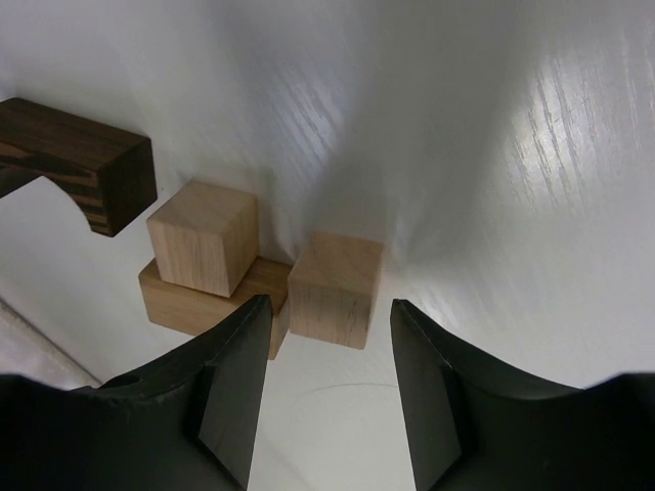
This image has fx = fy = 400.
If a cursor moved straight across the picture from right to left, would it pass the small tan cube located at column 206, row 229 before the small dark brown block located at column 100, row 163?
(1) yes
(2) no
1
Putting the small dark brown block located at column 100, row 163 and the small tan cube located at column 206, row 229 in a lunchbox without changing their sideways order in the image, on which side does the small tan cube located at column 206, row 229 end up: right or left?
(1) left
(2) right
2
